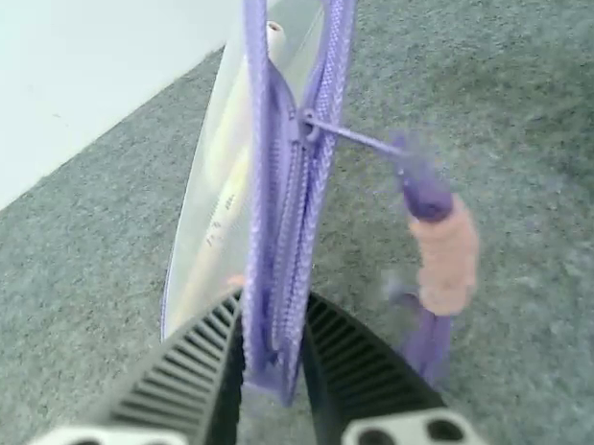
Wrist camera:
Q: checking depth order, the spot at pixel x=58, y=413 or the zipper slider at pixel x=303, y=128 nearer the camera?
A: the zipper slider at pixel x=303, y=128
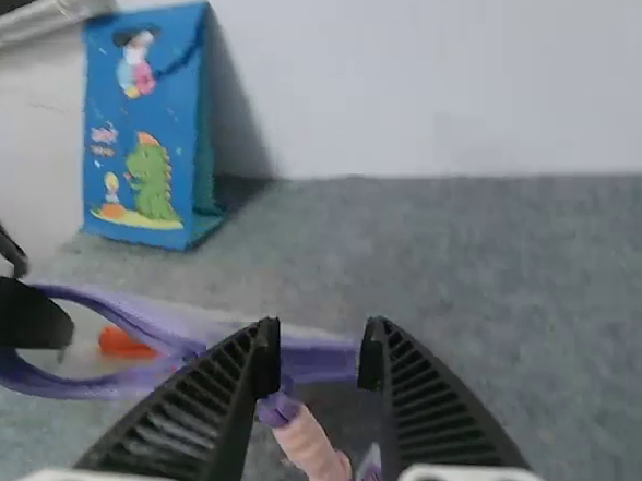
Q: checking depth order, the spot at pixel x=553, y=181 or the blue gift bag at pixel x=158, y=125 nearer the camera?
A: the spot at pixel x=553, y=181
